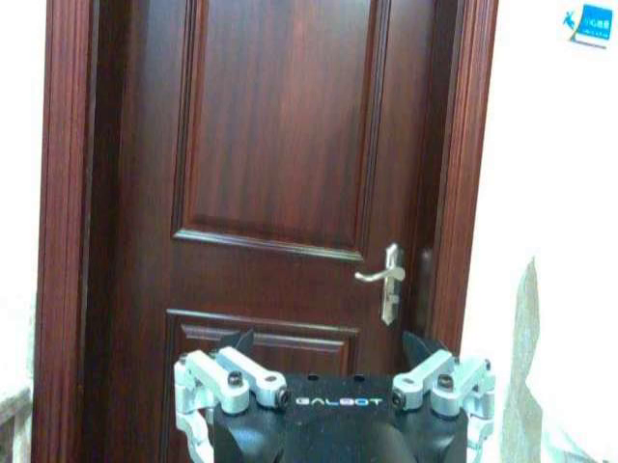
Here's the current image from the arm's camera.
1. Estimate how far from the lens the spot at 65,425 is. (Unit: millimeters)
564 mm.
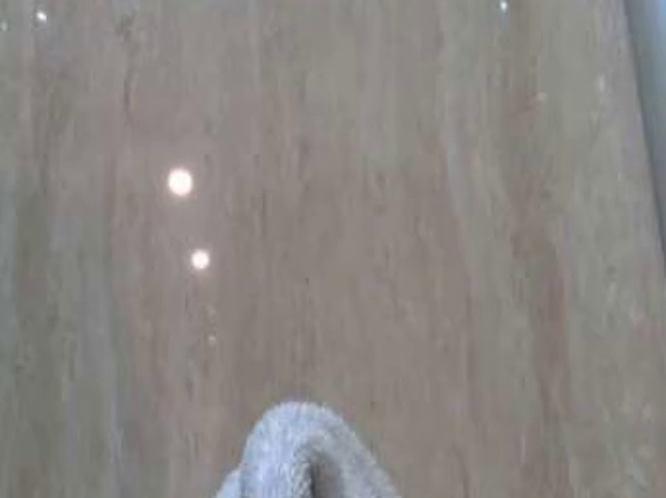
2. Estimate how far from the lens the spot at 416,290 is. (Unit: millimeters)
415 mm.
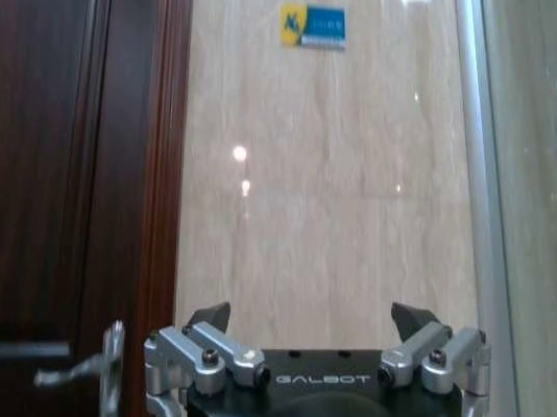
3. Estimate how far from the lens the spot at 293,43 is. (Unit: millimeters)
612 mm.
